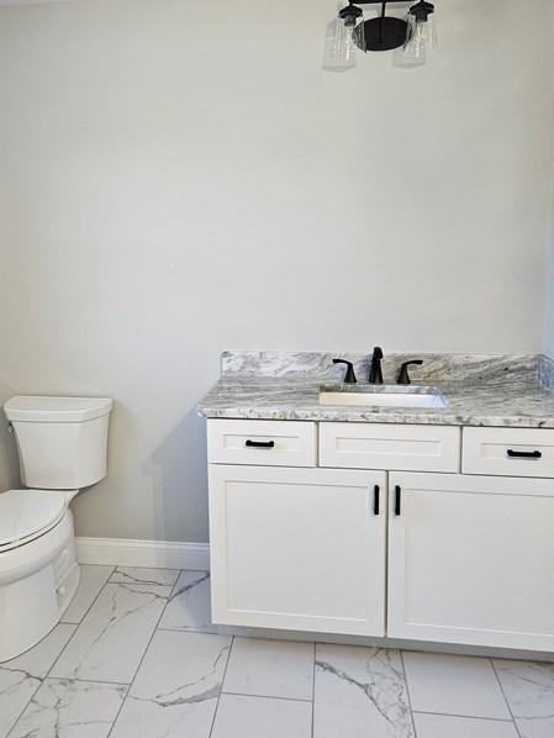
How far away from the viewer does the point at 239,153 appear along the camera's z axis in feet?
7.74

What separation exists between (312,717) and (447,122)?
2.09 metres

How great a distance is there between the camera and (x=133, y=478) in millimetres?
2659

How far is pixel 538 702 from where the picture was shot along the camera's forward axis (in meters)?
1.96

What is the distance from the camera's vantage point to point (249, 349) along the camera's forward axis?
250 centimetres

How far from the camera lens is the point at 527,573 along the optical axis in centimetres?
201

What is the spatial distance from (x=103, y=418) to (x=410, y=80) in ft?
5.95

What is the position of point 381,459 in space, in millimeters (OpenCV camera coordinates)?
(341, 294, 2007)

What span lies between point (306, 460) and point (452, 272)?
3.14 ft

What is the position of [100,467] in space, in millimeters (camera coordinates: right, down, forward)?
(-755, 417, 2563)

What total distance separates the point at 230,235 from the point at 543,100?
1.26 meters

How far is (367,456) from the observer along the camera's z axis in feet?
6.60

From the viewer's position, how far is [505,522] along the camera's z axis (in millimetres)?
1993

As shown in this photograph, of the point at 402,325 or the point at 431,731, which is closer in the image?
the point at 431,731

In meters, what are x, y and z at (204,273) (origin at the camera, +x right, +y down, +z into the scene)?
(-0.30, -0.40, 2.46)

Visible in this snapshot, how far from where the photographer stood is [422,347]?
7.98 ft

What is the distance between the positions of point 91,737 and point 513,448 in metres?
1.54

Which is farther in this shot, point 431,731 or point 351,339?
point 351,339

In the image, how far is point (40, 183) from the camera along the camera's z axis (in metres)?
2.44

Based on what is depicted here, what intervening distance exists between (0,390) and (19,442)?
31 cm

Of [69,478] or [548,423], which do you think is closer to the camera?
[548,423]
